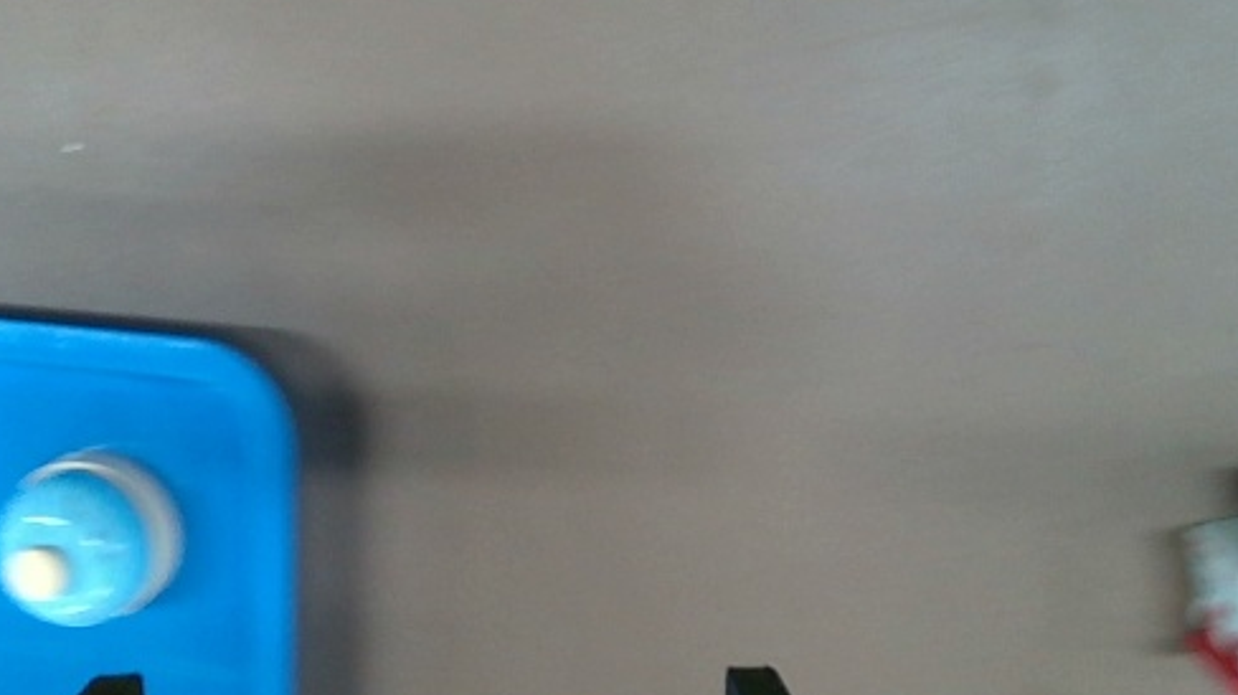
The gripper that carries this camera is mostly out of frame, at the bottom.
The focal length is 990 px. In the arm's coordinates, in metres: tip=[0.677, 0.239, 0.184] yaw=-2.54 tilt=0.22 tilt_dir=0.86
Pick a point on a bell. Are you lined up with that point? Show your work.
Bell: pixel (84, 539)
Where the gripper would land: (575, 411)
Gap right in the picture ≈ -0.170 m
Gap up in the picture ≈ -0.044 m
Picture right, in the arm's axes = (cos(yaw), sin(yaw)) = (cos(-2.54), sin(-2.54)) = (-0.824, -0.566)
Picture up, in the arm's axes = (-sin(yaw), cos(yaw)) = (0.566, -0.824)
Move = gap right * picture right + gap up * picture up = -0.170 * (-0.824, -0.566) + (-0.044) * (0.566, -0.824) = (0.115, 0.132) m
Target = tip + move = (0.677, 0.239) + (0.115, 0.132) = (0.792, 0.371) m
Length of the move = sqrt(0.115^2 + 0.132^2) = 0.175 m
Lined up (within 0.02 m)? 0.175 >= 0.02, so no
